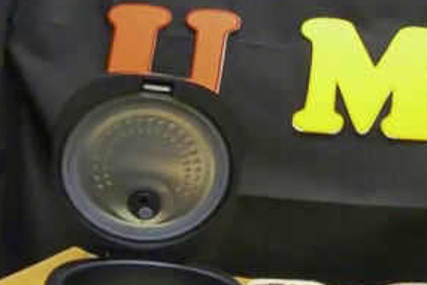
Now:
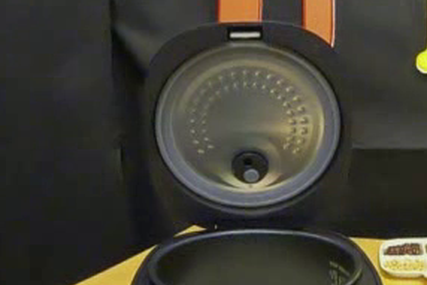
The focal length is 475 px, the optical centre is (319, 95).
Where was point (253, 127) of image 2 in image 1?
[151, 169]
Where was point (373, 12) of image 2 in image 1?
[258, 68]
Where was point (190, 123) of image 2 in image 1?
[94, 159]
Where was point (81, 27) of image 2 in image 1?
out of view
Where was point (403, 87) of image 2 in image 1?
[278, 141]
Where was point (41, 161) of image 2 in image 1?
out of view
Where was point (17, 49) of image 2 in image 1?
out of view
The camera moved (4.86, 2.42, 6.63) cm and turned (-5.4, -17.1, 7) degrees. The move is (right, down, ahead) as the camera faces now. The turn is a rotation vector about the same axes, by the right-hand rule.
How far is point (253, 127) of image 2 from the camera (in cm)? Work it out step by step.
Same point in image 1: (151, 169)
Lens distortion: too large to triangulate
Estimated depth ≈ 50.9 cm
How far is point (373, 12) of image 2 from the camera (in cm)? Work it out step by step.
Same point in image 1: (258, 68)
Lens distortion: too large to triangulate
Estimated depth ≈ 101.1 cm
